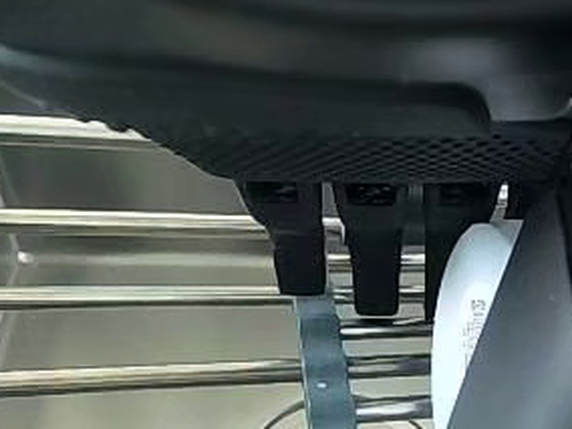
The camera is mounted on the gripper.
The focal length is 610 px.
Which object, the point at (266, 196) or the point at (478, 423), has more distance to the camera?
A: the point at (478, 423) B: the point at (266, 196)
B
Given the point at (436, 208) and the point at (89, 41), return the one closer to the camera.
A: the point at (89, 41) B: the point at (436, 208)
A
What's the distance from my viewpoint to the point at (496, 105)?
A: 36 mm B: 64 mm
B
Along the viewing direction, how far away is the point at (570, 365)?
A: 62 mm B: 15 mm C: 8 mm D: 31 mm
A
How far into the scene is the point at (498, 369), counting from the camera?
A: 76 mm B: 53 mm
A
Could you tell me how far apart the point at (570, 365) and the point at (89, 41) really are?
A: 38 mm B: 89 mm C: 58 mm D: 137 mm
C
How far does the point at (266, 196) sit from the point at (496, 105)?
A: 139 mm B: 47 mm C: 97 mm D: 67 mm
D
